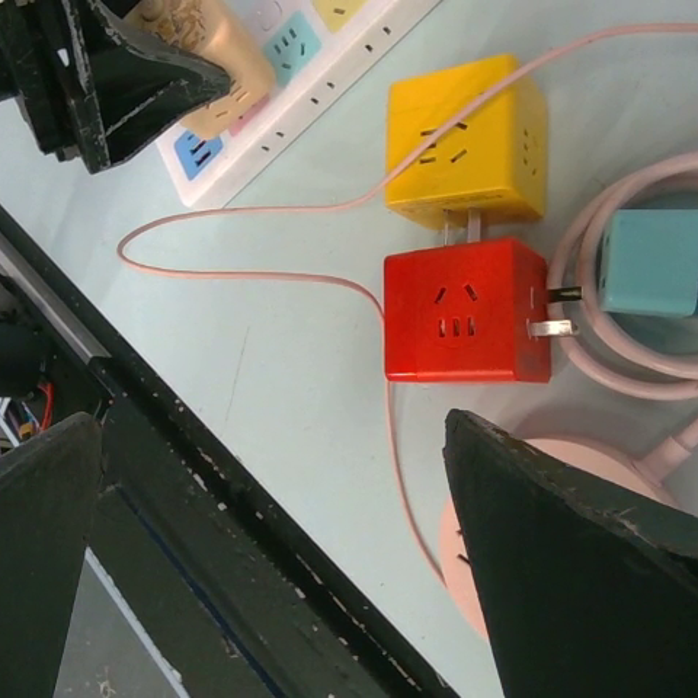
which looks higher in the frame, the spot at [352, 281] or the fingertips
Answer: The spot at [352, 281].
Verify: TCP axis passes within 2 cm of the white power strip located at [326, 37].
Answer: No.
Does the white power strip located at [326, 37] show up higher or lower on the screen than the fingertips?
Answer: Higher.
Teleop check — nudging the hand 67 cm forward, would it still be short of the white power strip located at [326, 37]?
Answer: No.
